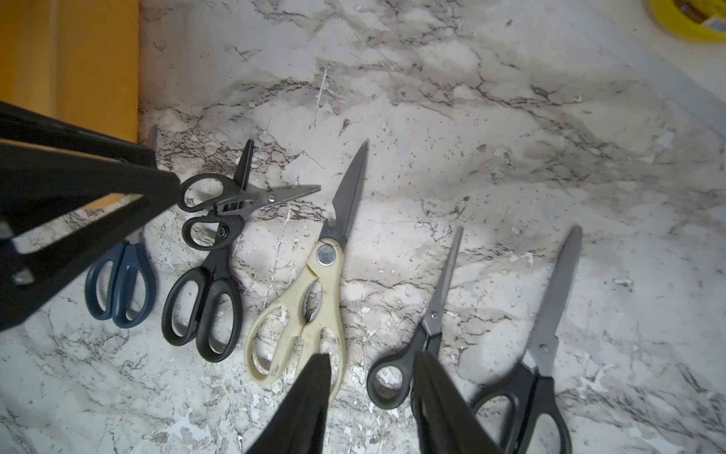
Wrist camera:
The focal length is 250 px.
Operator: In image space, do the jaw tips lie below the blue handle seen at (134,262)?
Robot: Yep.
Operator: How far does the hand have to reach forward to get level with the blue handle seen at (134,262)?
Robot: Around 12.2 cm forward.
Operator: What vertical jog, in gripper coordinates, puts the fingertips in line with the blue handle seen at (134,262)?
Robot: You'd move 3.9 cm down.
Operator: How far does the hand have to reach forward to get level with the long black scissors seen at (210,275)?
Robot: Around 11.1 cm forward.
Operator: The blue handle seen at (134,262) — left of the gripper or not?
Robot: yep
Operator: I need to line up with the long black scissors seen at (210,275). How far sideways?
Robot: I'd say 13.2 cm left.
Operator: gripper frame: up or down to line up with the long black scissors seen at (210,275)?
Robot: You'd move down.
